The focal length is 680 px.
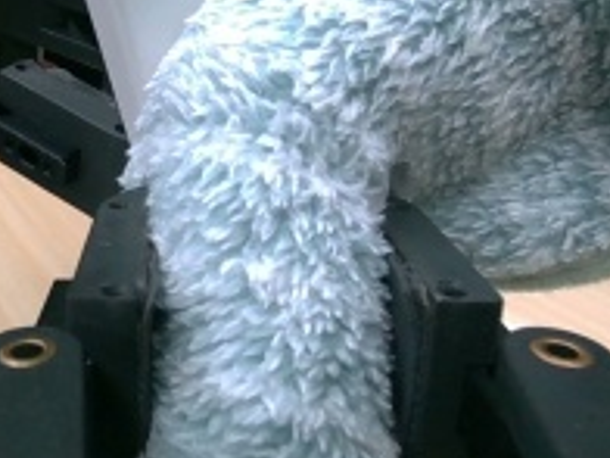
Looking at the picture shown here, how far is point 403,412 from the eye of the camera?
0.271ft

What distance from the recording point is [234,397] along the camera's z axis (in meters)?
0.076

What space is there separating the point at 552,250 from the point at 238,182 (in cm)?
5.5

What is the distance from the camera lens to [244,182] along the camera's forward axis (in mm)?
84

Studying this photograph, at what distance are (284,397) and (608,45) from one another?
0.219ft

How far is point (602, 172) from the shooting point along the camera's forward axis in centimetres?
10.9

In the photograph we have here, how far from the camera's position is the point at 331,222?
8.5 centimetres

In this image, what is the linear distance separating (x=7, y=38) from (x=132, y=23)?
81 millimetres

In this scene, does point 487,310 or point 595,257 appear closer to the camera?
point 487,310

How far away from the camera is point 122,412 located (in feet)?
0.240

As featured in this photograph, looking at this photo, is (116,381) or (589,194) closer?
(116,381)

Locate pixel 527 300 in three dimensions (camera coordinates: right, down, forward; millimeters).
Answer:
(96, 31, 321)

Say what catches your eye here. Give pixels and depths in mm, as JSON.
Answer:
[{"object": "cloth", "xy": [266, 247], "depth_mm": 82}]

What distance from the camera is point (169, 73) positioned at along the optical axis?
0.091 metres

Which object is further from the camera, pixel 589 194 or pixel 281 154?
pixel 589 194

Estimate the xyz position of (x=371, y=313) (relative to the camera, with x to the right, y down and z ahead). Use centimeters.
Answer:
(0.8, 1.0, 8.4)

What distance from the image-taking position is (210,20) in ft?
0.301
